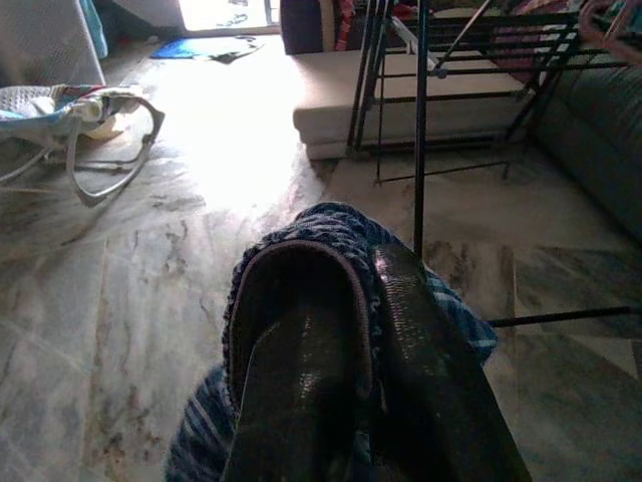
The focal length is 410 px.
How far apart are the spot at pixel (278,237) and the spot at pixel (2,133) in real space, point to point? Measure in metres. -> 1.245 m
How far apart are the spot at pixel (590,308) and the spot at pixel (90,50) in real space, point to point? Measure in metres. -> 1.844 m
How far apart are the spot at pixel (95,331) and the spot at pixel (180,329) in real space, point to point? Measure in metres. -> 0.183 m
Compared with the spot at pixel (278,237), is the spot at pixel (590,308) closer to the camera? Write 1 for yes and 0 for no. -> 0
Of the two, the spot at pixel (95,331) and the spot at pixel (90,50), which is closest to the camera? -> The spot at pixel (95,331)
